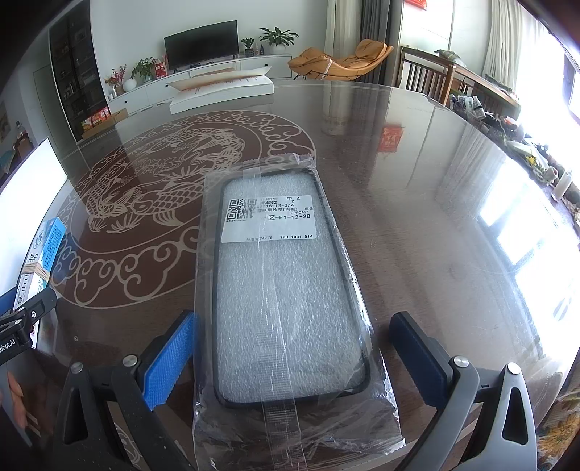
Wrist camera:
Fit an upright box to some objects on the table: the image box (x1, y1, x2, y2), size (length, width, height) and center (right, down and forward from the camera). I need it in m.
- packaged black phone case: [193, 155, 404, 470]; [0.211, 0.093, 0.020]; [-0.012, 0.022, 0.122] m

